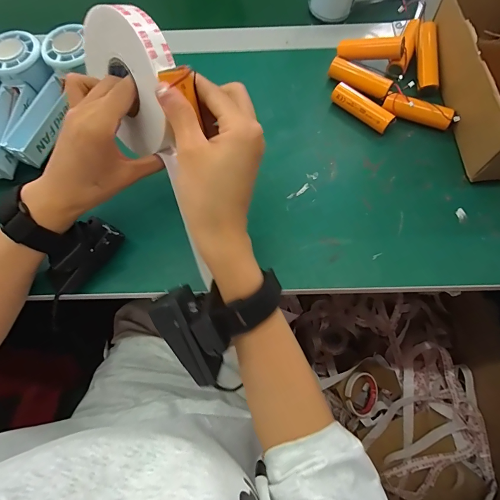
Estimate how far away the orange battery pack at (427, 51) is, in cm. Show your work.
Edges: (425, 21), (428, 88)
Actual size ≈ 7.5 cm
Apparent size = sqrt((428 - 425)^2 + (88 - 21)^2) = 67 px
Focal length ≈ 330 px
Depth = focal length * actual size / apparent size = 330 * 7.5 / 67 = 36.9 cm
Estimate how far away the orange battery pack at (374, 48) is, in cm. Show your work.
Edges: (337, 48), (403, 48)
Actual size ≈ 7.5 cm
Apparent size = 403 - 337 = 66 px
Depth = focal length * actual size / apparent size = 330 * 7.5 / 66 = 37.5 cm
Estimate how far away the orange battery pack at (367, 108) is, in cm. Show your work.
Edges: (334, 89), (388, 125)
Actual size ≈ 7.2 cm
Apparent size = sqrt((388 - 334)^2 + (125 - 89)^2) = 65 px
Depth = focal length * actual size / apparent size = 330 * 7.2 / 65 = 36.6 cm
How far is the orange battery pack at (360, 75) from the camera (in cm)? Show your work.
Edges: (330, 65), (388, 91)
Actual size ≈ 7.4 cm
Apparent size = sqrt((388 - 330)^2 + (91 - 65)^2) = 64 px
Depth = focal length * actual size / apparent size = 330 * 7.4 / 64 = 38.2 cm
